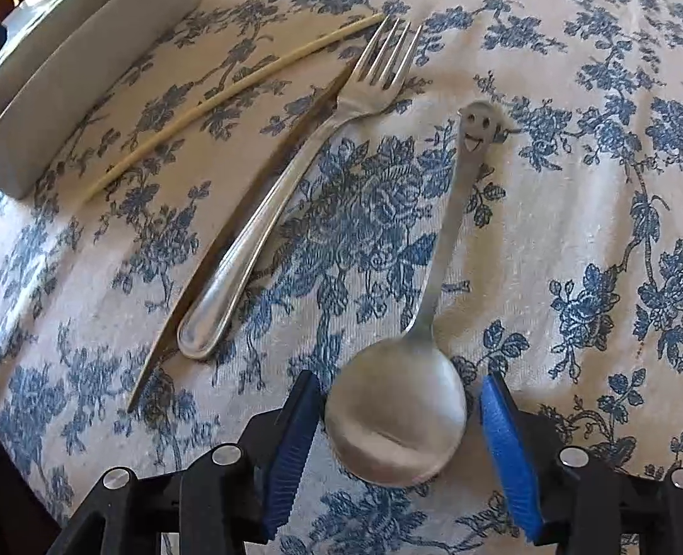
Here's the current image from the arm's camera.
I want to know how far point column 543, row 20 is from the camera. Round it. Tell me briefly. Measured from the camera, point column 543, row 20 is 7 inches away.
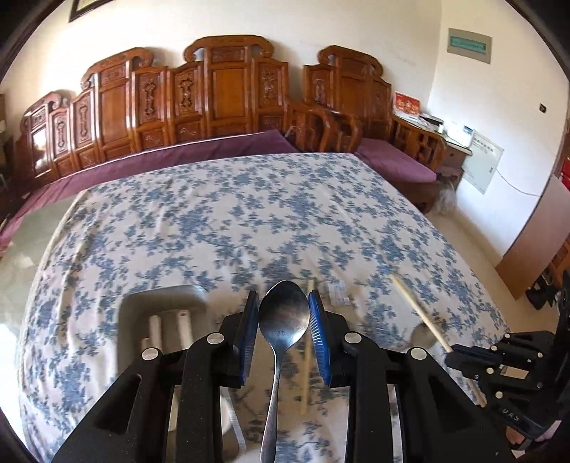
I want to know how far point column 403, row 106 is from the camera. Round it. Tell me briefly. Measured from the camera, point column 403, row 106 is 51 inches away.
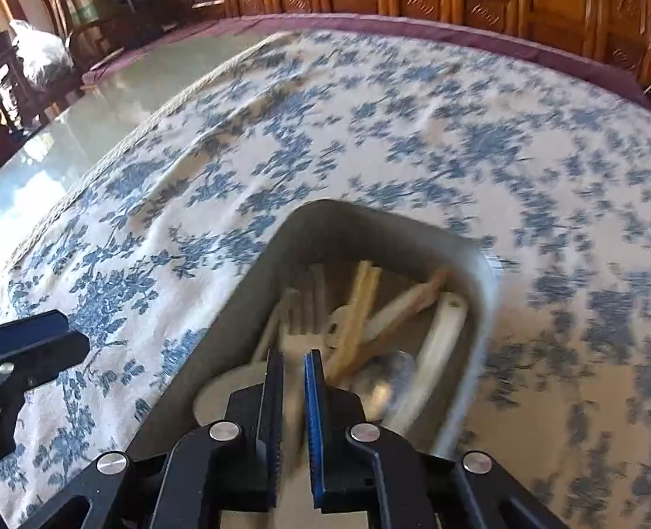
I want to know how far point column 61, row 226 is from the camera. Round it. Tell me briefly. Measured from the camera, point column 61, row 226 is 12 inches away.
